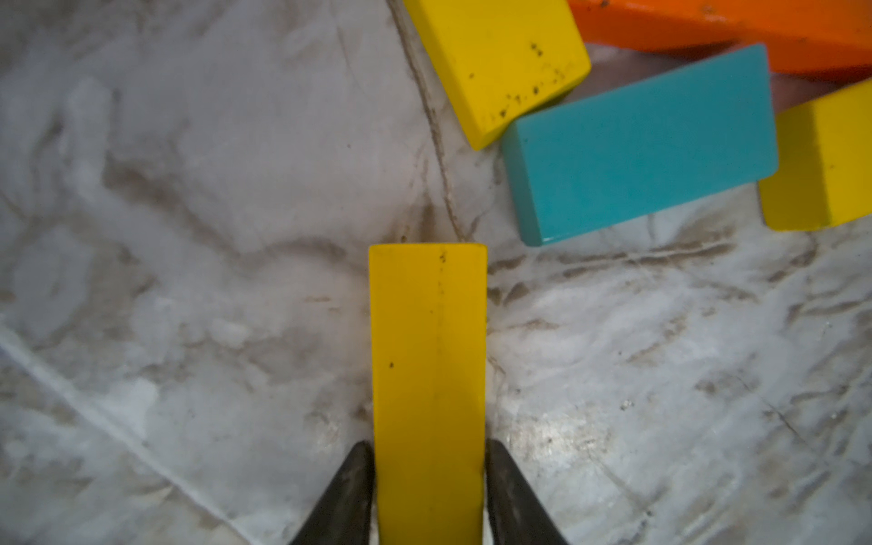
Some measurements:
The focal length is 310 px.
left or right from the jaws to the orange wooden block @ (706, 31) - right
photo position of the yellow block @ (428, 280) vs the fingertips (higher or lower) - higher
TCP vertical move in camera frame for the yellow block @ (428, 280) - up
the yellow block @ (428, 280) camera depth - 0.076 metres
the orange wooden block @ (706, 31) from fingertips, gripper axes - right by 0.069 metres, then up by 0.106 metres, then forward by 0.033 metres
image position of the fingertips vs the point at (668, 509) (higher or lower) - higher
